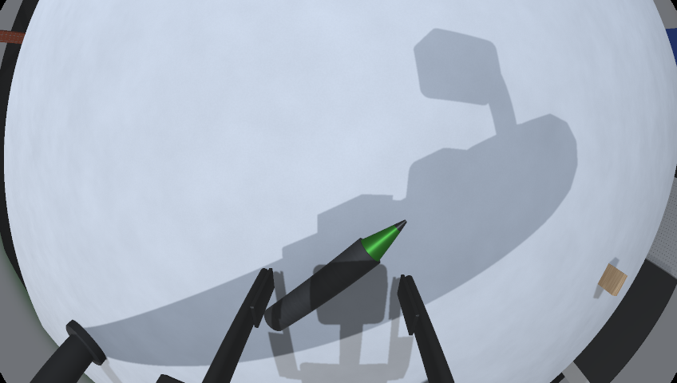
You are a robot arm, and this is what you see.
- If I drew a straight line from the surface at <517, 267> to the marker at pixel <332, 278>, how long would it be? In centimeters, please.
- Straight line: 14.2 centimeters.
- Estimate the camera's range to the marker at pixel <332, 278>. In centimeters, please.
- Looks like 11.7 centimeters.
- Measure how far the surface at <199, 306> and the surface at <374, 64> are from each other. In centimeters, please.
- roughly 19.4 centimeters
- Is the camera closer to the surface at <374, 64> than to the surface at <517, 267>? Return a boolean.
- True
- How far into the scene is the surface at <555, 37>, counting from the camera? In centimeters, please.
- Somewhere near 9.5 centimeters.
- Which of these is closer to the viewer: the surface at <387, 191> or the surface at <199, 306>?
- The nearer one is the surface at <387, 191>.
